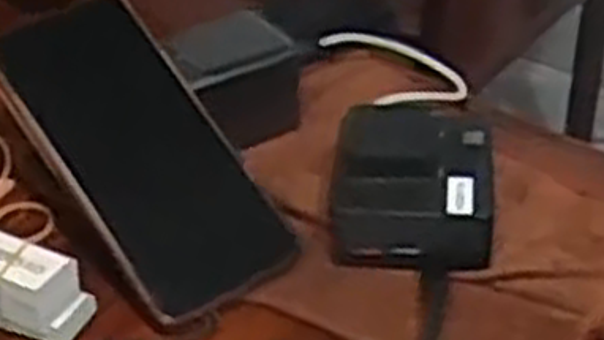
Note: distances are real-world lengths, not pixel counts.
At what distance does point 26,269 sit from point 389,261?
16.0 cm

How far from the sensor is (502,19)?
137.5 centimetres

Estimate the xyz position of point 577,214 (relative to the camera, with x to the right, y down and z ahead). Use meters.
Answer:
(0.130, 0.021, 0.565)

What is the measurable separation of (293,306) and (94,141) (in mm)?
142

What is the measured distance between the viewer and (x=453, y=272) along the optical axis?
0.529 metres

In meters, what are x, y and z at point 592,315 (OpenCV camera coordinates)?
(0.122, 0.061, 0.505)

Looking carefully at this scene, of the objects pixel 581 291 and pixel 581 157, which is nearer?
pixel 581 291

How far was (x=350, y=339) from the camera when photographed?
51.7 cm

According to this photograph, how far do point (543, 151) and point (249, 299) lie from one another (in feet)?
0.597

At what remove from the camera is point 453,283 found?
20.72 inches

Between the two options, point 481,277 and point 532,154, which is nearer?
point 481,277

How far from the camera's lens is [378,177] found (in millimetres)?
539

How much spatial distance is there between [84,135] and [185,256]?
83 millimetres

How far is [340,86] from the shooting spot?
66.5cm

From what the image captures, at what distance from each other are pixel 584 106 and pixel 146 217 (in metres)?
1.117

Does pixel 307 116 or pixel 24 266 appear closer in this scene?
pixel 24 266

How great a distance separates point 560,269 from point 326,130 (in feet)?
0.528

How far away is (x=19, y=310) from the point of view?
503mm

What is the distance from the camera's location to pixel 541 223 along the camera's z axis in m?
0.562

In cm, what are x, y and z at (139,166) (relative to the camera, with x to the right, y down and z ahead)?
(-8.2, -0.2, 60.0)

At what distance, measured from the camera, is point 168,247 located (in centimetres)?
61.6
